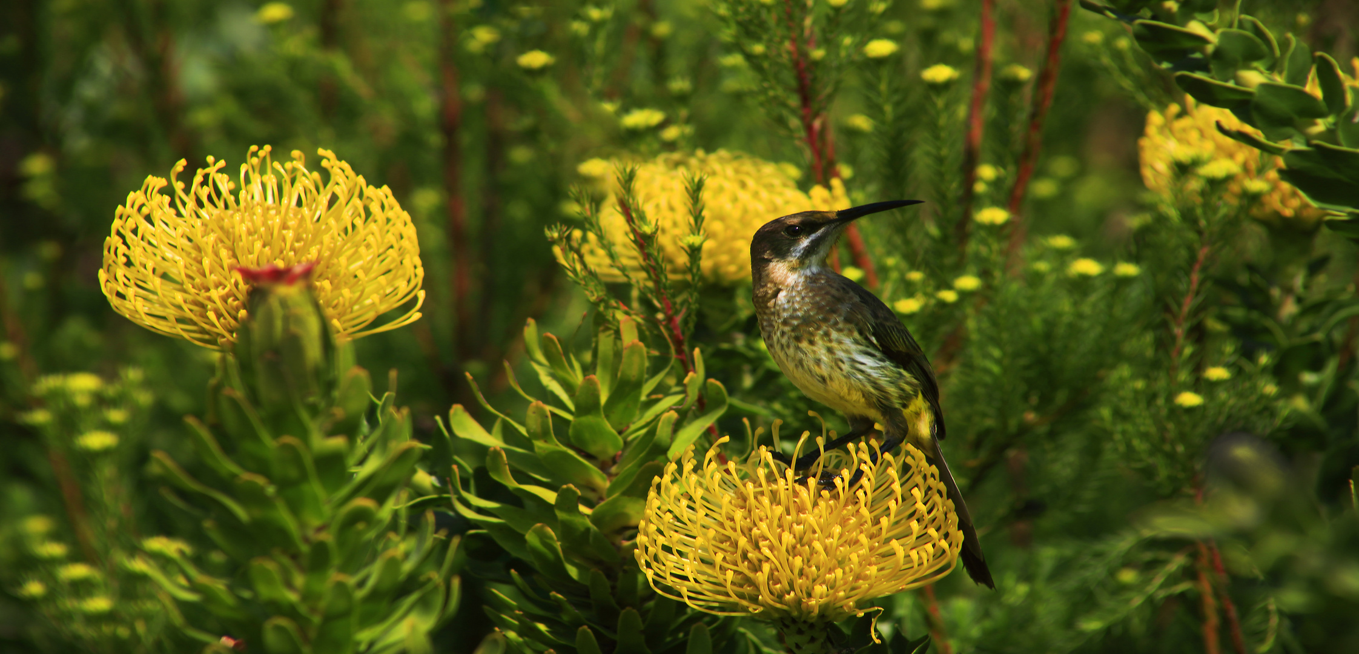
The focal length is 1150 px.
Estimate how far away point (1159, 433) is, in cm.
49.5
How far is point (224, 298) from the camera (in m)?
0.37
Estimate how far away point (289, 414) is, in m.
0.30
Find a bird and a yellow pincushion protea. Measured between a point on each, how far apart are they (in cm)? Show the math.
Bird: at (851, 350), depth: about 42.1 cm
Yellow pincushion protea: at (797, 533), depth: about 36.1 cm
Difference in the image plane: about 6.2 cm
Depth difference = 42.1 - 36.1 = 6.0 cm
Straight-line distance = sqrt(difference in the image plane^2 + depth difference^2) = sqrt(6.2^2 + 6.0^2) = 8.6 cm
